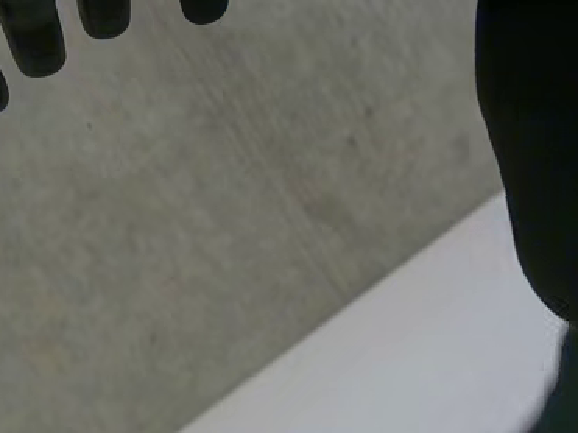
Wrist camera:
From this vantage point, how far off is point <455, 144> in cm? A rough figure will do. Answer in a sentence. The depth is 74 centimeters.
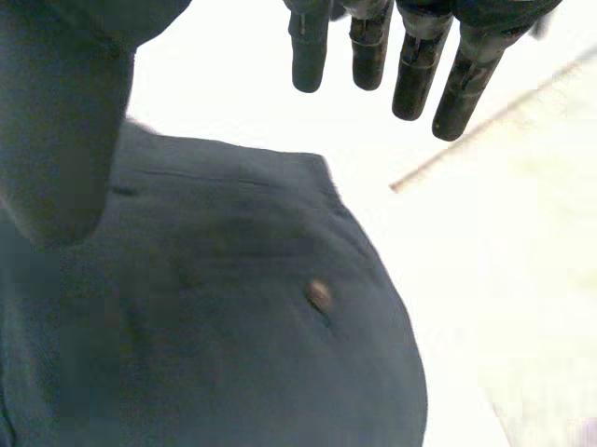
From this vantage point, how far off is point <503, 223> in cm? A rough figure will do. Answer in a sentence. The depth is 68 centimeters.
